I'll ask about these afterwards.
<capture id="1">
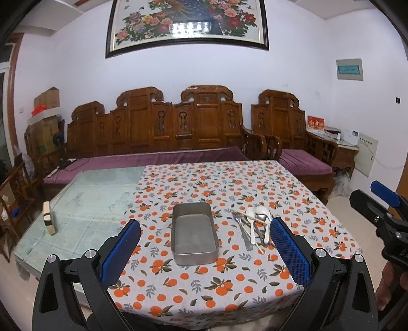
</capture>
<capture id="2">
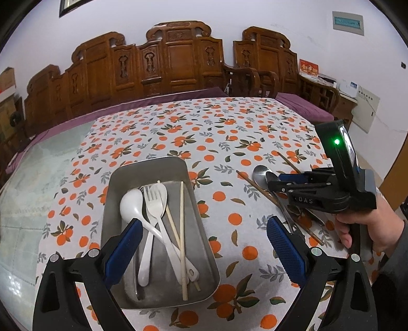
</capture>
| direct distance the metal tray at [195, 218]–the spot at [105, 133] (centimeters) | 43 |
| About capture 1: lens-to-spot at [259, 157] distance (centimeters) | 110 |
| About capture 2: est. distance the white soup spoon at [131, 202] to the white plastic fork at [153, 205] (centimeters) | 3 |
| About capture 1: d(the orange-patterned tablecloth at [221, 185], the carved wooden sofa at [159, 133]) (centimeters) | 105 |
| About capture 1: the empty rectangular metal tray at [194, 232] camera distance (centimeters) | 46 |
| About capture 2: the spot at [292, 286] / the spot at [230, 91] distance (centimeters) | 114 |
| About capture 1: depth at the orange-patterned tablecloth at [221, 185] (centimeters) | 73 |
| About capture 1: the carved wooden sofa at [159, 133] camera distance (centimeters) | 153 |
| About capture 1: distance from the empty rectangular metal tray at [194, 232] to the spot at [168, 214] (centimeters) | 13 |
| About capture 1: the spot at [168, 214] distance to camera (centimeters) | 54 |
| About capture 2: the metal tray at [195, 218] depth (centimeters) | 22 |
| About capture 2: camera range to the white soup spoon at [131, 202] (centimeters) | 21 |
